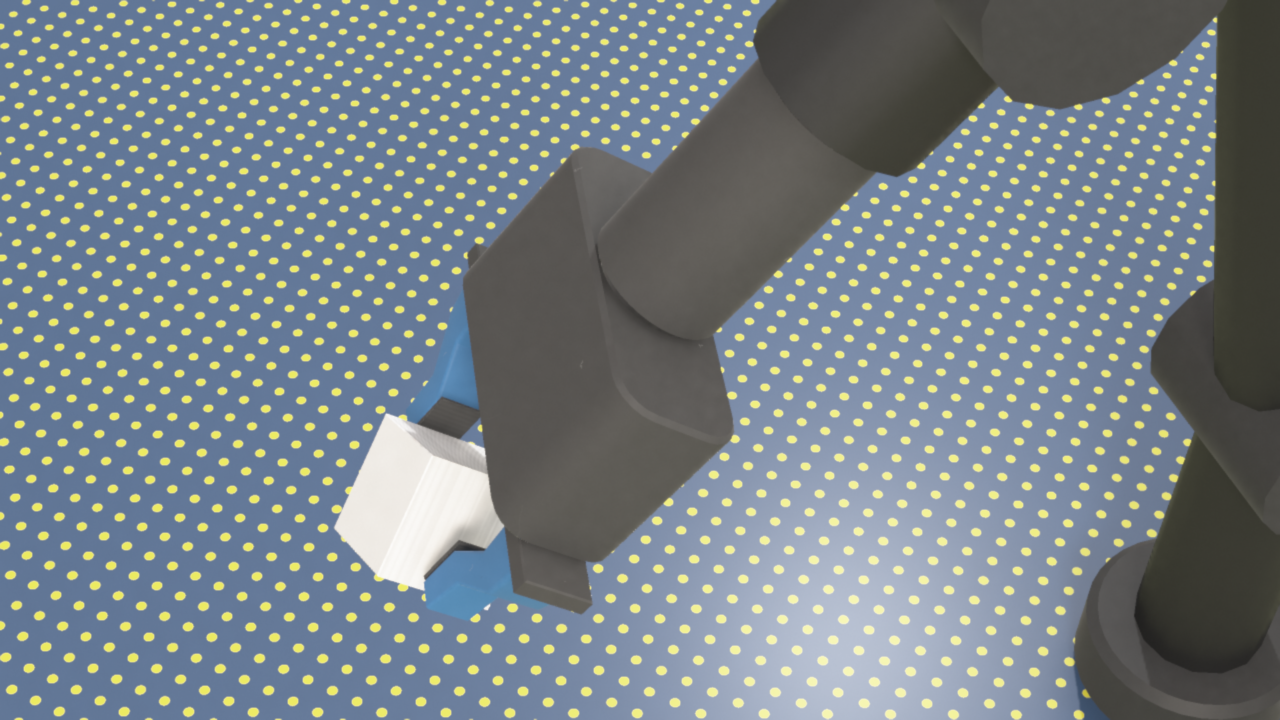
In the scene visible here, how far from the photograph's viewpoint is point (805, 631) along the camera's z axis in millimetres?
914

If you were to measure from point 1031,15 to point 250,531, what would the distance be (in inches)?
21.90

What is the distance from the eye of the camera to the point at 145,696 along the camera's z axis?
88.1 cm

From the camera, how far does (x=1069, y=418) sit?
997 millimetres

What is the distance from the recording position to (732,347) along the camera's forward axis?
1.019 m

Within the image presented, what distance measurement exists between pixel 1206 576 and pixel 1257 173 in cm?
22.5

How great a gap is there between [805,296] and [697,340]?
1.580ft

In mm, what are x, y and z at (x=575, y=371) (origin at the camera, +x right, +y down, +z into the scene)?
(-16, 3, 549)

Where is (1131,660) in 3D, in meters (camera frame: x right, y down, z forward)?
(0.197, 0.120, 0.868)

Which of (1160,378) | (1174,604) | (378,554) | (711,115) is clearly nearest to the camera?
(711,115)

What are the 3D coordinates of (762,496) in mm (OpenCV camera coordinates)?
(54, 61, 961)

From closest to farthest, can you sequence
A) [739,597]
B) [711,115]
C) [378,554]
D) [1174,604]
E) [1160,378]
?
1. [711,115]
2. [378,554]
3. [1160,378]
4. [1174,604]
5. [739,597]

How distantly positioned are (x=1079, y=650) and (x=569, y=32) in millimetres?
458

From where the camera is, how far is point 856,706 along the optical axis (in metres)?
0.890

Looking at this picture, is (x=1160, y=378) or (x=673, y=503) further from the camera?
(x=673, y=503)

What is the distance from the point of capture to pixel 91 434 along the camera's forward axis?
38.23 inches

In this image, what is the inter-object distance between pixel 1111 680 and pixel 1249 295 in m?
0.228

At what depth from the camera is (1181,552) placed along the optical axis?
32.56 inches

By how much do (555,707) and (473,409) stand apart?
11.04 inches

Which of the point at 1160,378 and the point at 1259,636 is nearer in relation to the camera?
the point at 1160,378

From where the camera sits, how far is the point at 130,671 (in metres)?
0.889

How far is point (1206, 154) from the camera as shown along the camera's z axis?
1.120m

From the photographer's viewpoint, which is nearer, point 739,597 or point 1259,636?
point 1259,636
